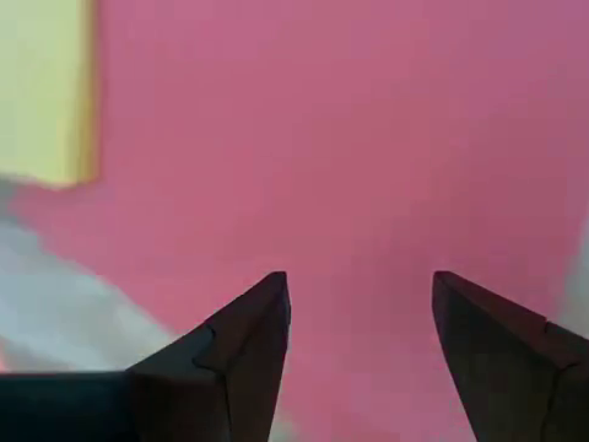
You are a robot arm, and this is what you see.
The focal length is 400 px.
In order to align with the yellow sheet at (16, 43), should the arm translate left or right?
The yellow sheet at (16, 43)? left.
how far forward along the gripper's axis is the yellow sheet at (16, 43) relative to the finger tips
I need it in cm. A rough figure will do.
13 centimeters from the fingertips.
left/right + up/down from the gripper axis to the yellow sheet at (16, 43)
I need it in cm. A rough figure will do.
You'd move 18 centimeters to the left and 7 centimeters up.
